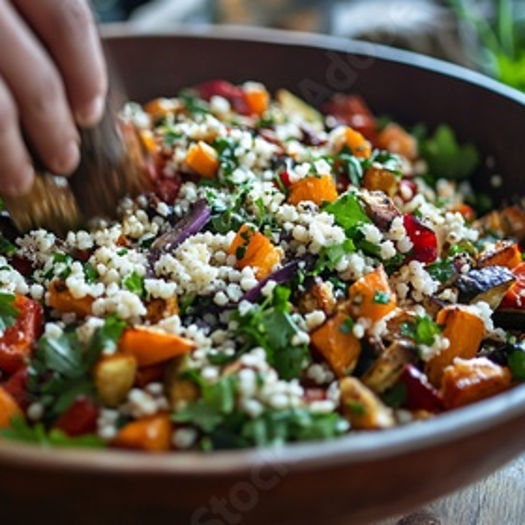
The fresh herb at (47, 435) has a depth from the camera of 21.1 inches.
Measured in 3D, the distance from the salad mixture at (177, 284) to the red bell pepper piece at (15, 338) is 2.5 inches.
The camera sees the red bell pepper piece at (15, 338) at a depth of 22.5 inches.
